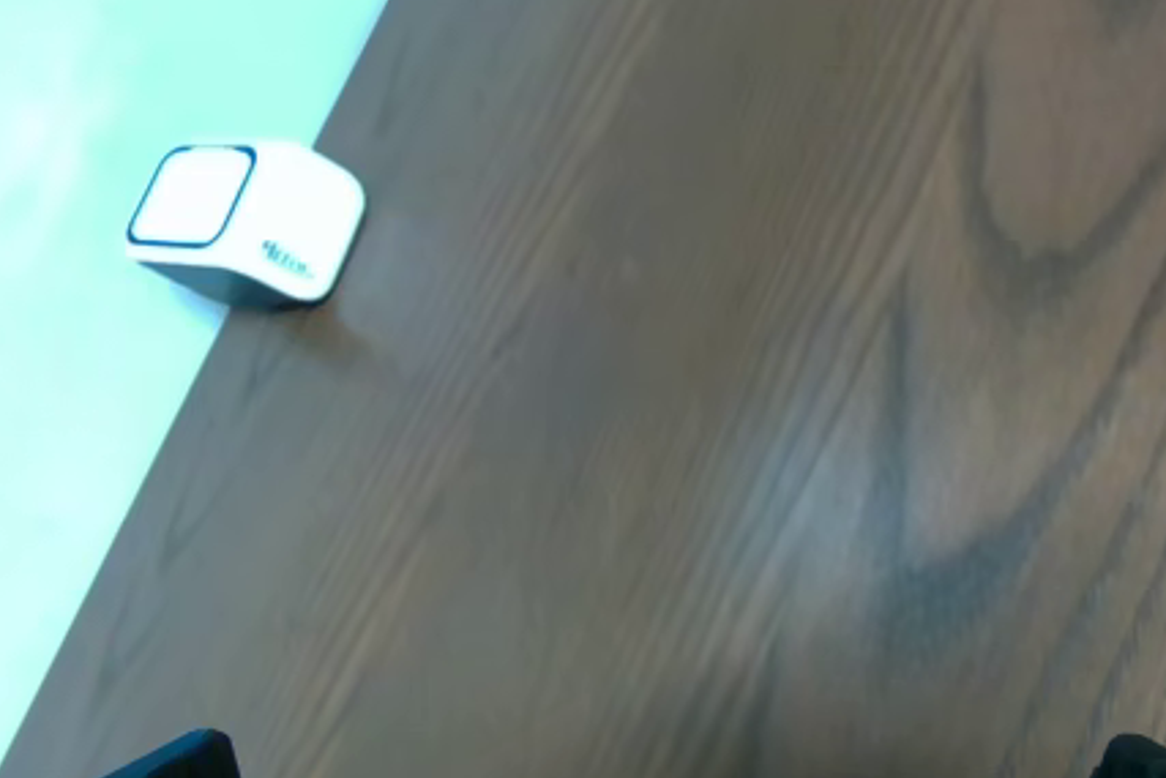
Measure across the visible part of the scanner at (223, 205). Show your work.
Physical size ≈ 12.9 cm
Endpoints: (156, 172), (342, 265)
Apparent size = √((342 − 156)² + (265 − 172)²) = 208 px
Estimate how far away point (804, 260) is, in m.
0.30
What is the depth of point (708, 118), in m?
0.37
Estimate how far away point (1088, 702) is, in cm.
19.8
